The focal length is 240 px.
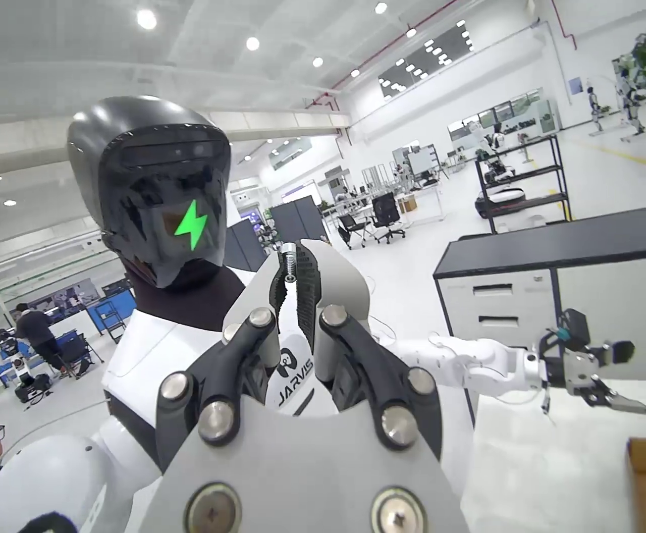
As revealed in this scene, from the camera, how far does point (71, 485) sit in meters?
0.209

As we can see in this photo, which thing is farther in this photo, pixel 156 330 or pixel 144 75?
pixel 144 75

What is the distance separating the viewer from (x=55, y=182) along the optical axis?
447.7 cm

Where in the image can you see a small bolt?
(288,262)

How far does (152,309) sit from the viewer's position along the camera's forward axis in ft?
1.058

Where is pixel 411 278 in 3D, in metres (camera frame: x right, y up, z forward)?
(1.372, -0.297, 3.232)

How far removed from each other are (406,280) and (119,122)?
338.4 centimetres

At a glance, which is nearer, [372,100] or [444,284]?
[444,284]

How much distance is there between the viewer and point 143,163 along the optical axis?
9.18 inches

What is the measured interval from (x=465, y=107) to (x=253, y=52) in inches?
209.76

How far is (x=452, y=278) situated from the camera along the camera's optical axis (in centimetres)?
88.8

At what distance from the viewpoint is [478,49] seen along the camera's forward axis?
17.413 feet

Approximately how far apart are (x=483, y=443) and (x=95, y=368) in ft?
19.301

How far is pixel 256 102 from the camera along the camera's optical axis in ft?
19.028

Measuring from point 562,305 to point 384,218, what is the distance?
13.095ft

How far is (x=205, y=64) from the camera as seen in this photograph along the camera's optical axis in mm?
4175

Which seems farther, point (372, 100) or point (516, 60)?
point (372, 100)

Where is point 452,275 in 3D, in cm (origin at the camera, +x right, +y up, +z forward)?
(54.2, -7.0, 89.1)
